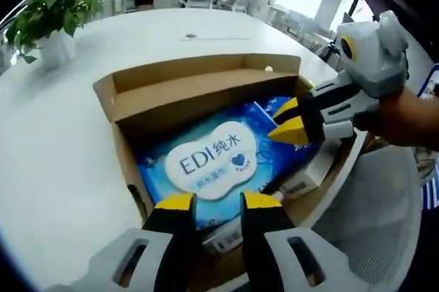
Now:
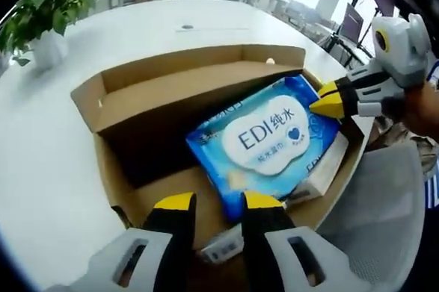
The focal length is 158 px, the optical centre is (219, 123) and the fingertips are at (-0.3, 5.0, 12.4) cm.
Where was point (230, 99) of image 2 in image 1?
[233, 100]
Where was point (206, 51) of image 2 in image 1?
[209, 58]
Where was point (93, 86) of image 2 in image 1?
[108, 83]
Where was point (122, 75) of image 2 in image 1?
[132, 77]
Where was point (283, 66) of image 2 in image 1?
[280, 73]
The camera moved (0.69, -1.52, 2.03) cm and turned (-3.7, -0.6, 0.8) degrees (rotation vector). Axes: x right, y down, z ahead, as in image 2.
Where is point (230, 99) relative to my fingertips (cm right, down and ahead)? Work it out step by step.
Same point in image 1: (233, 100)
Lens distortion: small
Corrected for the turn = (233, 100) rotated by (3.7, 0.6, -0.8) degrees = (234, 89)
Shift in y = 89 - 99 = -10 px
Pixels from centre = 89 - 123 = -34 px
Depth = (focal length · move down - pixels from centre · move ahead) / shift = (158 · (-1.52) - (-34) · 2.03) / (-10) = (-240.16 - (-69.02)) / (-10) = -171.14 / (-10) = 17.1 cm
Right of the camera = (x - centre x) · depth / focal length = (230 - 219) · 17.1 / 158 = 1.2 cm
Down from the camera = (y - centre y) · depth / focal length = (99 - 123) · 17.1 / 158 = -2.6 cm
From the fingertips = (right, down, depth) - fingertips = (1.2, -2.6, 17.1) - (-0.3, 5.0, 12.4) = (1.5, -7.6, 4.7) cm
Is that point where the fingertips would close? no
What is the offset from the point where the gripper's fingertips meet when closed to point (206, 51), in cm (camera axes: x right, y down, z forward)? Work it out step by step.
Same point in image 1: (209, 58)
Lens distortion: small
Corrected for the turn = (209, 58) rotated by (3.7, 0.6, -0.8) degrees = (209, 46)
Shift in y = 46 - 51 = -5 px, too small to triangulate
Depth by eye ≈ 28.3 cm
Right of the camera ≈ -2.5 cm
Down from the camera ≈ -14.0 cm
From the fingertips = (right, down, depth) - fingertips = (-2.5, -14.0, 28.3) - (-0.3, 5.0, 12.4) = (-2.2, -19.0, 15.9) cm
Is that point where the fingertips would close? no
